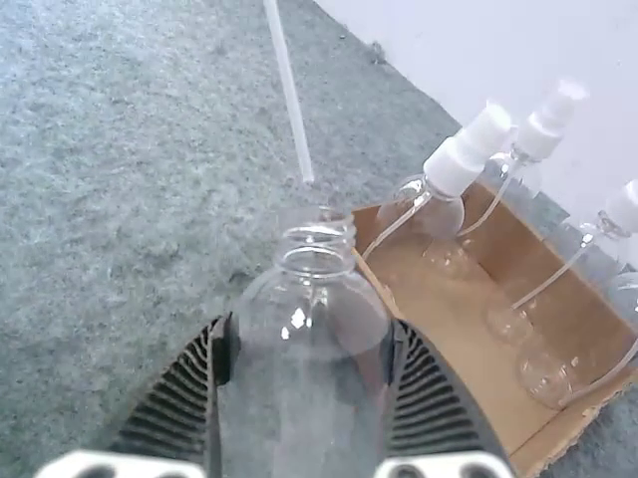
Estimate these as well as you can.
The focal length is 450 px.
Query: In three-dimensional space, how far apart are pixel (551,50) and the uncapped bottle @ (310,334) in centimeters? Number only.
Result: 44.6
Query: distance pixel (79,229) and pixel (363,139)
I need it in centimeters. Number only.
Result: 26.3
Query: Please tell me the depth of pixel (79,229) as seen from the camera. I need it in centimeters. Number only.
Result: 26.3
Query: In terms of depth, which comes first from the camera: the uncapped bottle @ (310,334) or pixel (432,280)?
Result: uncapped bottle @ (310,334)
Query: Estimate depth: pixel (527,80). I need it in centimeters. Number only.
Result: 46.4
